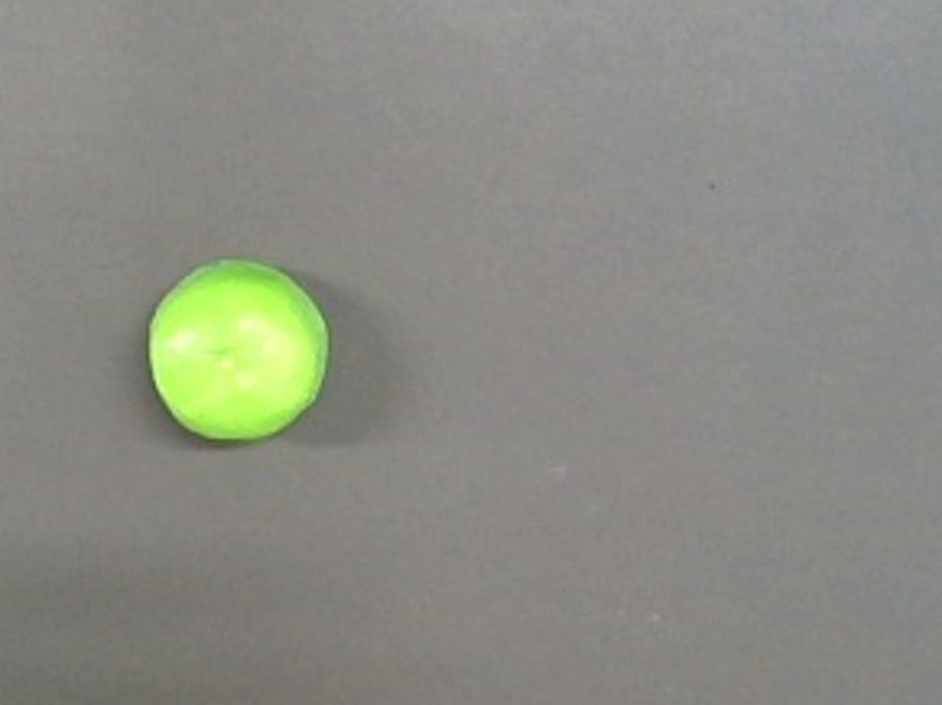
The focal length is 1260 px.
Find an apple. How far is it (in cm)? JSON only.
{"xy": [238, 352], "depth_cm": 52.5}
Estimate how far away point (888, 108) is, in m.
0.560
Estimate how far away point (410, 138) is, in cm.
56.7
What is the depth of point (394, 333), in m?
0.586
